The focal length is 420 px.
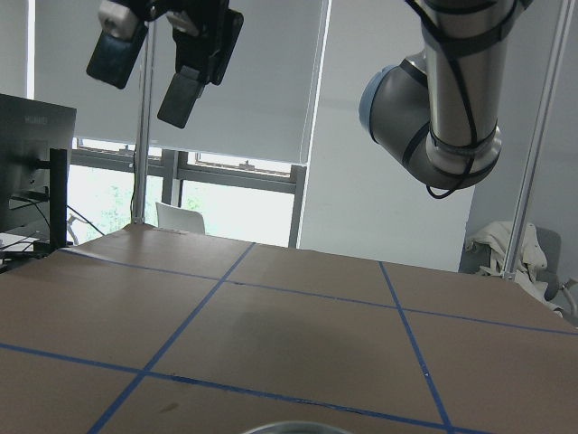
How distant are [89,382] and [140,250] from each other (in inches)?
23.32

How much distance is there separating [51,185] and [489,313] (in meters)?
1.106

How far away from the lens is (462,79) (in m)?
0.374

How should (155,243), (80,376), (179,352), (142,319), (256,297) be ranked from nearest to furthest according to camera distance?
1. (80,376)
2. (179,352)
3. (142,319)
4. (256,297)
5. (155,243)

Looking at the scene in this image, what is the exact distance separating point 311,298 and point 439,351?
10.98 inches

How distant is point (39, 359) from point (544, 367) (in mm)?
792

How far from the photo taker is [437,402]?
57.5 cm

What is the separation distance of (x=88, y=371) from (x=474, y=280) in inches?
41.43

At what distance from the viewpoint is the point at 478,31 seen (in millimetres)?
328

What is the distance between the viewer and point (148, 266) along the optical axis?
38.21 inches

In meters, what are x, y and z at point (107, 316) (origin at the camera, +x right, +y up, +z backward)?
(-0.302, -0.162, -0.694)

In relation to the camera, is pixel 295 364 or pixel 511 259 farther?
pixel 511 259

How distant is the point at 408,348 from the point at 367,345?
7.5cm

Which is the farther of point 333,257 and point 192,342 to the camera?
point 333,257

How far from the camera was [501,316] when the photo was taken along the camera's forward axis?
3.116ft

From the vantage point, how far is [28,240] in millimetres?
1187

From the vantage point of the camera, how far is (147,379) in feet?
1.767

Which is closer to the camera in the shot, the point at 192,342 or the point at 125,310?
the point at 192,342

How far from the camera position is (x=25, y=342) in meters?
0.586

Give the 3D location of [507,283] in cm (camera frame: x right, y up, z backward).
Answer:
(64.3, -19.1, -123.6)

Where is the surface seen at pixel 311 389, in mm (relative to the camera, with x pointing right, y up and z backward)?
(30, -231, -567)

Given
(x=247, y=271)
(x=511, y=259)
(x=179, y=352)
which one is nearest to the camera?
(x=179, y=352)

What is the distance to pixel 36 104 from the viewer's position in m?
1.030
